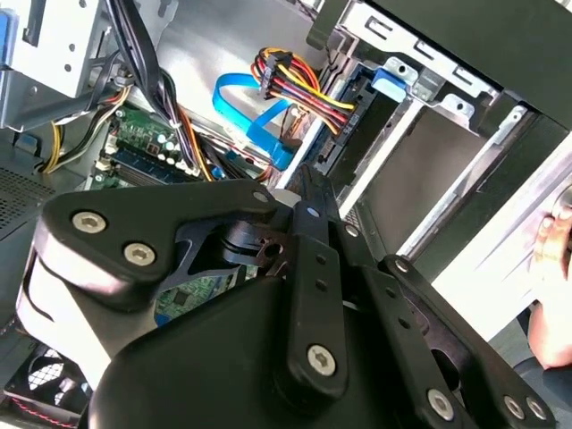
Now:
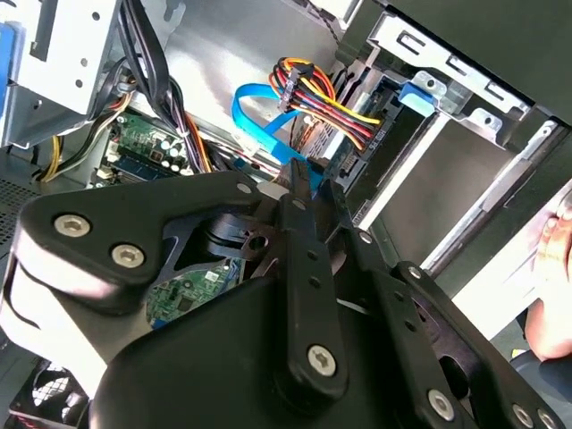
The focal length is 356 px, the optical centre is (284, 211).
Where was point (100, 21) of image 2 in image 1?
[86, 8]
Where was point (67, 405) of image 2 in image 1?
[61, 390]
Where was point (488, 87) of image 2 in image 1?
[456, 71]
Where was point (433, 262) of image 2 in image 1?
[411, 247]
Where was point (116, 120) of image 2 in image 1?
[115, 114]
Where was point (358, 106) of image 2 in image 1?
[335, 93]
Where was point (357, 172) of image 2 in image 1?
[335, 158]
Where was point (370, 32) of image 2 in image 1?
[339, 18]
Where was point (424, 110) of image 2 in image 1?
[397, 96]
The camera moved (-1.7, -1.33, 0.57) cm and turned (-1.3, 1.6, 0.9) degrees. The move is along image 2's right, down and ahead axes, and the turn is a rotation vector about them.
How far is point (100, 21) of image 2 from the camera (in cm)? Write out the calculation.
In image 1: (86, 8)
Lens distortion: small
Corrected for the turn = (86, 8) rotated by (1.3, -1.6, -0.9) degrees = (67, -3)
Shift in x = 67 − 100 = -33 px
Pixels from centre = 67 − 284 = -217 px
Depth = (focal length × move right − pixels from centre × move ahead) / shift = (356 × (-1.7) − (-217) × 0.57) / (-33) = (-605.2 − (-123.69)) / (-33) = -481.51 / (-33) = 14.6 cm
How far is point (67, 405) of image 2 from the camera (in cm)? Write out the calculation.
In image 1: (61, 390)
Lens distortion: small
Corrected for the turn = (61, 390) rotated by (1.3, -1.6, -0.9) degrees = (52, 387)
Shift in y = 387 − 405 = -18 px
Pixels from centre = 387 − 211 = 176 px
Depth = (focal length × move down − pixels from centre × move ahead) / shift = (356 × (-1.33) − 176 × 0.57) / (-18) = (-473.48 − 100.32) / (-18) = -573.8 / (-18) = 31.9 cm
